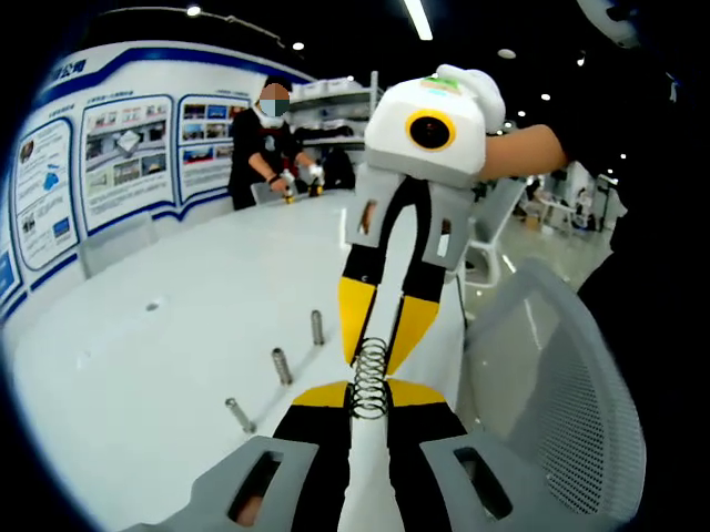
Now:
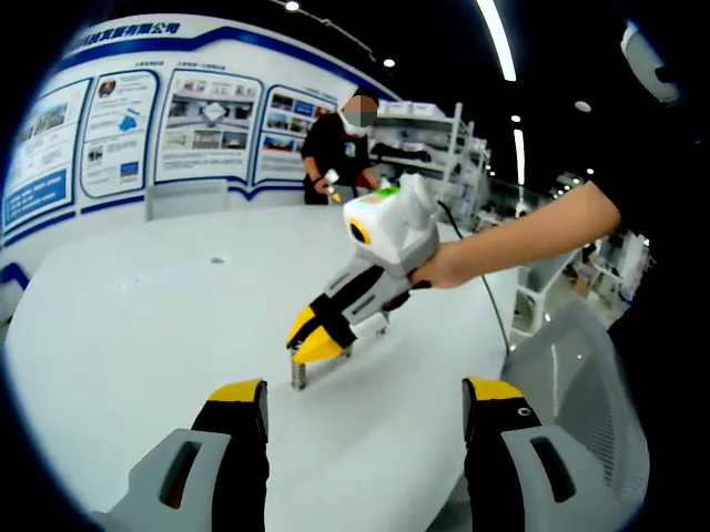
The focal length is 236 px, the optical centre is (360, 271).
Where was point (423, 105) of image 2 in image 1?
[337, 81]
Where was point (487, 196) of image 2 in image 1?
hidden
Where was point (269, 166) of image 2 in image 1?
[193, 180]
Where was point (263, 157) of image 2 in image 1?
[185, 173]
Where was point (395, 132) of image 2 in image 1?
[314, 113]
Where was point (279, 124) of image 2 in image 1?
[194, 135]
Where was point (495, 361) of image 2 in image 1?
[453, 343]
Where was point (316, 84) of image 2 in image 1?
[226, 84]
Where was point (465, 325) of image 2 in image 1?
hidden
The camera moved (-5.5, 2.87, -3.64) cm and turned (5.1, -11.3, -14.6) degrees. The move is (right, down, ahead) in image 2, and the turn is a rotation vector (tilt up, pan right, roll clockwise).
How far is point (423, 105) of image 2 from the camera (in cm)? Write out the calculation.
In image 1: (337, 81)
Lens distortion: too large to triangulate
Depth by eye: about 214.5 cm
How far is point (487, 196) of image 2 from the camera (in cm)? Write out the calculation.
In image 1: hidden, so can't triangulate
Depth by eye: about 475.2 cm
